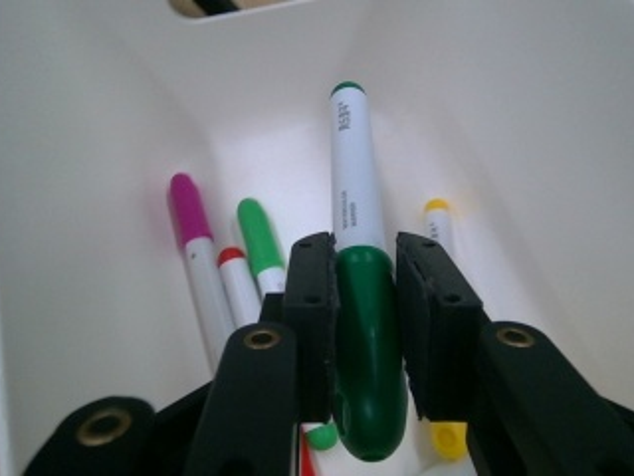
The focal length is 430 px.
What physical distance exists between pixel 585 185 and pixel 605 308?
5.3cm

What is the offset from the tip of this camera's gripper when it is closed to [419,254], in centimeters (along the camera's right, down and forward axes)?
(1.0, -0.3, -2.2)

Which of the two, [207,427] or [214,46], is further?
[214,46]

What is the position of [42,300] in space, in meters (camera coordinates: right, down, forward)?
(-0.061, 0.014, 0.097)

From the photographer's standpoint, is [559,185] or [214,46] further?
[214,46]

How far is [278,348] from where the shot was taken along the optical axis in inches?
2.56

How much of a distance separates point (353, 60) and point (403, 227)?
0.333ft

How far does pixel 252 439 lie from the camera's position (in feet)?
0.16

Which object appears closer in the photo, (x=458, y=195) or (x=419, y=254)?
(x=419, y=254)

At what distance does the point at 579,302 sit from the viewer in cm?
18.8

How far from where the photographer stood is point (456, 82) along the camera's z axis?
8.80 inches

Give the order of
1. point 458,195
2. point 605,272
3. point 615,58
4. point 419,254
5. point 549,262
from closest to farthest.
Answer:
point 419,254 → point 615,58 → point 605,272 → point 549,262 → point 458,195

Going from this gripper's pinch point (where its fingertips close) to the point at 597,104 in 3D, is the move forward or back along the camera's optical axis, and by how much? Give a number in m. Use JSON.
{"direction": "forward", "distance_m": 0.039}

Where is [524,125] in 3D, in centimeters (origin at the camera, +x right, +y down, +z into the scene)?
(9.3, -5.0, 19.0)

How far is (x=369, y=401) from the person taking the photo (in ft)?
0.27

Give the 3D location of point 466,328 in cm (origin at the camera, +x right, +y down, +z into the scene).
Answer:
(2.5, 1.5, 7.2)

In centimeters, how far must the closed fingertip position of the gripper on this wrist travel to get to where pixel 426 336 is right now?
4.1

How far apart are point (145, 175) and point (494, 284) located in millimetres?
195

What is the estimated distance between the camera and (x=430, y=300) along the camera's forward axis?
7.5cm

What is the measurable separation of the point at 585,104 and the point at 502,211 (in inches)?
2.93

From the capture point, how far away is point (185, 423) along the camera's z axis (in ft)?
0.21

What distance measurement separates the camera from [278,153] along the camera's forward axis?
27.2cm

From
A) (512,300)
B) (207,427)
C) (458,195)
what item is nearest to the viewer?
(207,427)

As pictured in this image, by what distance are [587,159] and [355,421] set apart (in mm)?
142

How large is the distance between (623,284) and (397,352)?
128 millimetres

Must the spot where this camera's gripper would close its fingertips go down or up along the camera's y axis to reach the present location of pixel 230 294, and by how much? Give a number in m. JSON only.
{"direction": "down", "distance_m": 0.023}

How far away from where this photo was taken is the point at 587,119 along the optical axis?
0.516ft
